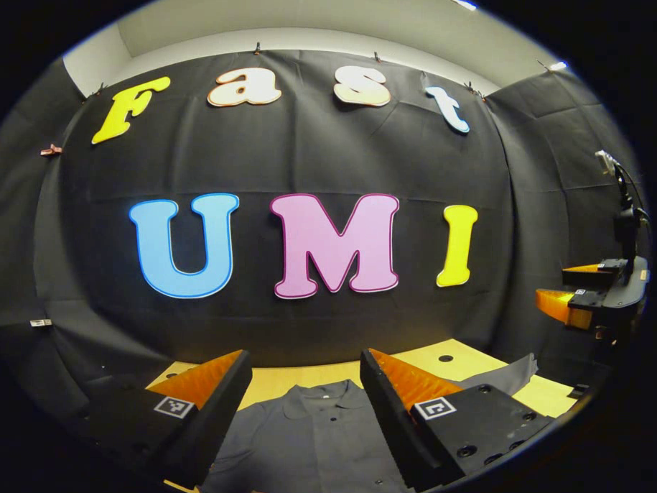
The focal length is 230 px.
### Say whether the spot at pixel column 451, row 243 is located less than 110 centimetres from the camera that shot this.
Yep

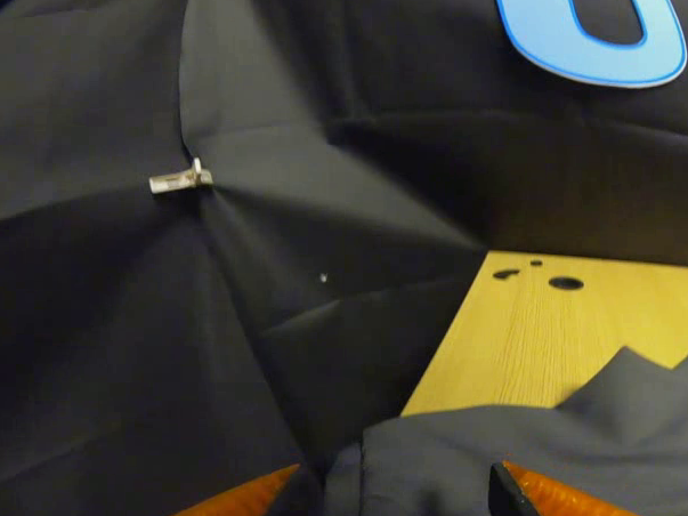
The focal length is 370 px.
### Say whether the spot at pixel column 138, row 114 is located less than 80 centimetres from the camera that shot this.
Yep

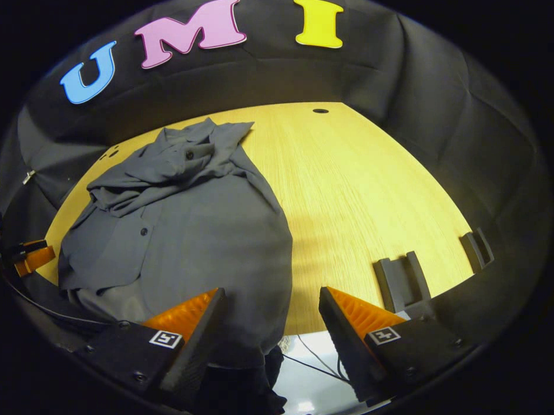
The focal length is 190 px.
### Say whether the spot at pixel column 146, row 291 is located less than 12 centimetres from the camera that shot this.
Nope

